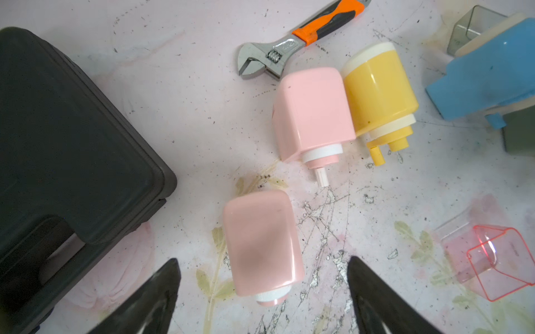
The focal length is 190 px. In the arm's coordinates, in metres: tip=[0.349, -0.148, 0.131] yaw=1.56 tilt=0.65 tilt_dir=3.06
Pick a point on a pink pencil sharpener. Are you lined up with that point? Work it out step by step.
Pink pencil sharpener: pixel (262, 246)
Spot straight below the gripper: (261, 248)
Offset right in the image ≈ 0.000 m
Offset up in the image ≈ 0.002 m
Image right, in the arm's axes = (cos(yaw), sin(yaw)) = (cos(1.56), sin(1.56)) = (0.011, 1.000)
Image up, in the arm's axes = (-sin(yaw), cos(yaw)) = (-1.000, 0.011)
Move = offset right × image right + offset up × image up = 0.000 × (0.011, 1.000) + 0.002 × (-1.000, 0.011) = (-0.002, 0.000) m
New position = tip + move = (0.349, -0.148) + (-0.002, 0.000) = (0.347, -0.148) m
Distance to move = √((-0.002)² + 0.000²) = 0.002 m
Lined up (within 0.02 m)? 0.002 < 0.02, so yes
